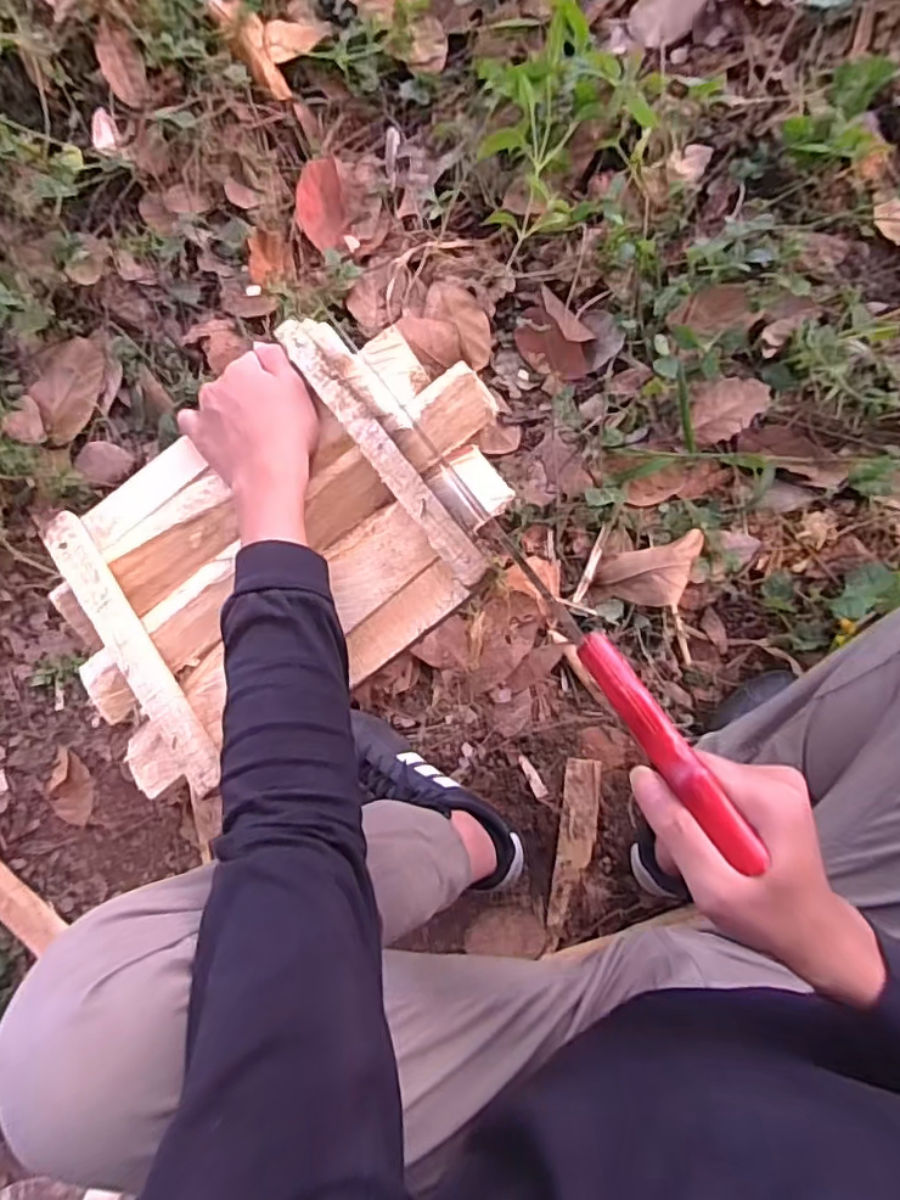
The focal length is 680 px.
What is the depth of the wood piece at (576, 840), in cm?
77.4
